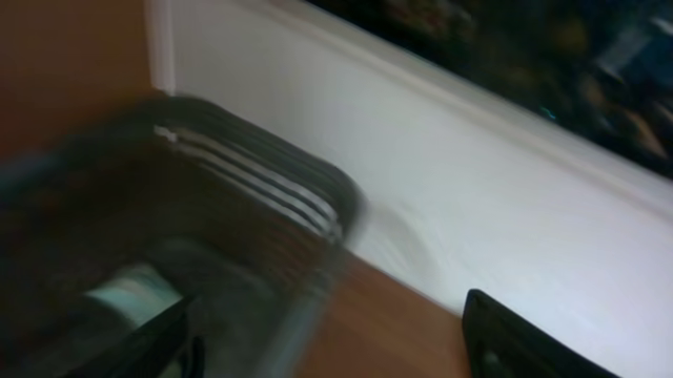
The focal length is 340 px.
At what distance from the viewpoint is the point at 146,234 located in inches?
19.58

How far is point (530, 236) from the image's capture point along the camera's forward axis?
1.763 ft

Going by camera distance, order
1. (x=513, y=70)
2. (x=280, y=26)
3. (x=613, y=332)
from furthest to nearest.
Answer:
1. (x=613, y=332)
2. (x=280, y=26)
3. (x=513, y=70)

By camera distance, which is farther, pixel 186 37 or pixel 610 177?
pixel 186 37

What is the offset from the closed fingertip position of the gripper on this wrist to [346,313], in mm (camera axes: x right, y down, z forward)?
(16, 186, 508)

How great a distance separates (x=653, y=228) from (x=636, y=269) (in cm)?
7.5

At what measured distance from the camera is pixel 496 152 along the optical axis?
49.1 centimetres

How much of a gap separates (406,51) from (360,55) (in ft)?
0.22

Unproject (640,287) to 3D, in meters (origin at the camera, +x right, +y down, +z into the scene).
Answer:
(0.454, 0.147, 0.506)

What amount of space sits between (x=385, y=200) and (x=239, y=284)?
28.5 cm

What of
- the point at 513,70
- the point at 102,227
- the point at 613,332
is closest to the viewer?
the point at 102,227

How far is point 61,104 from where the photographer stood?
18.84 inches

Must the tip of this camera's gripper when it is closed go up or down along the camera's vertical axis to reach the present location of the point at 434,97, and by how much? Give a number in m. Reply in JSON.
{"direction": "up", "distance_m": 0.166}

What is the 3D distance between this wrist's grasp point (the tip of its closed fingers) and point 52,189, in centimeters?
39.4

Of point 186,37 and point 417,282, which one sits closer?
point 186,37

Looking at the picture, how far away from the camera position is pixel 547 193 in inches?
19.36

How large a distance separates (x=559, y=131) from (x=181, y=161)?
1.712 feet

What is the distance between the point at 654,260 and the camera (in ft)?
1.57

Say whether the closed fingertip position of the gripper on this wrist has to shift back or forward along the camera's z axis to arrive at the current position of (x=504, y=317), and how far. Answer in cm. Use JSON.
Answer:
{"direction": "back", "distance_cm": 2.1}

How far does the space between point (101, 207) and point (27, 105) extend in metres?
0.18

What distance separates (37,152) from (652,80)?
690 millimetres

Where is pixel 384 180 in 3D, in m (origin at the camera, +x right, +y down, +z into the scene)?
(0.080, -0.016, 0.594)

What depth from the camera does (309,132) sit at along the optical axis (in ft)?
1.99

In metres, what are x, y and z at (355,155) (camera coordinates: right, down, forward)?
(0.031, -0.058, 0.592)

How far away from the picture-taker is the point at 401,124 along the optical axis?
528 mm

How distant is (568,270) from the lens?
1.773ft

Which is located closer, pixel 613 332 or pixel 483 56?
pixel 483 56
